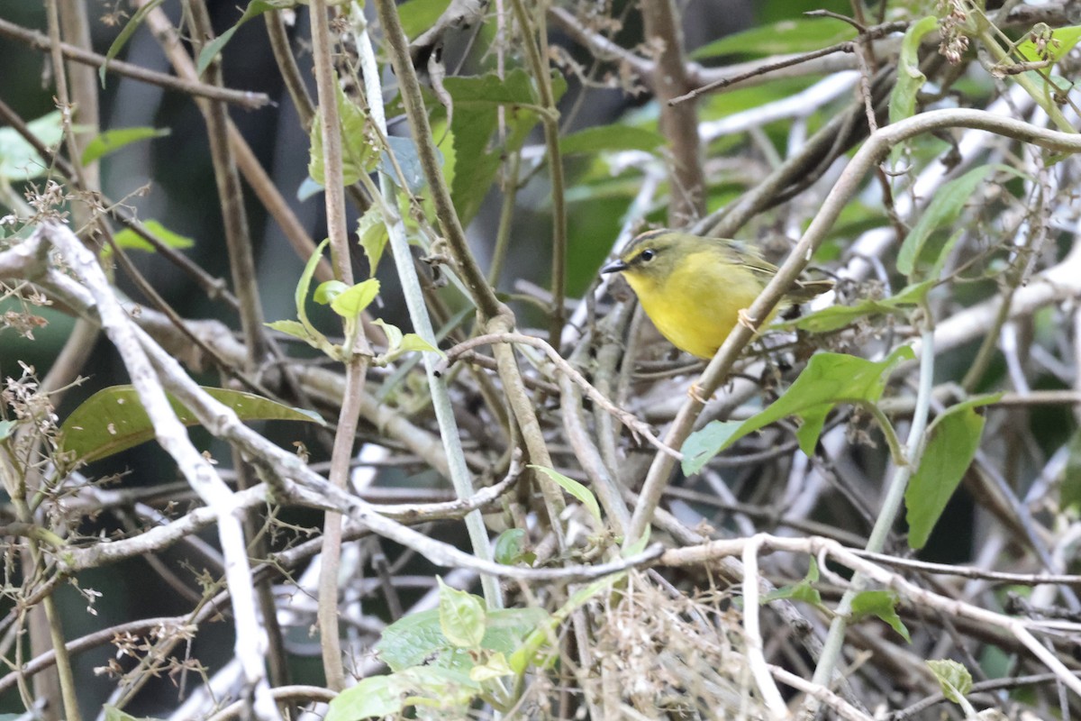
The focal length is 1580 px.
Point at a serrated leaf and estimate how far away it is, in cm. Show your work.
Position in the image: (134, 424)
Opposite edges: (60, 429), (315, 414)
Apparent size = √((315 − 60)² + (429 − 414)²) = 255 px
Real size ≈ 12.9 cm
Distance = focal length × real size / apparent size = 1580 × 12.9 / 255 = 79.9 cm
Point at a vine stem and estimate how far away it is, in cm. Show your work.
Position in the image: (421, 320)
Opposite edges: (351, 13), (490, 606)
Apparent size = √((490 − 351)² + (606 − 13)²) = 609 px
Real size ≈ 31.2 cm
Distance = focal length × real size / apparent size = 1580 × 31.2 / 609 = 80.9 cm
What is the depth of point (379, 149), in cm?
85.1
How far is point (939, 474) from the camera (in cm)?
91.8
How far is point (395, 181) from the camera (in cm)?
85.7
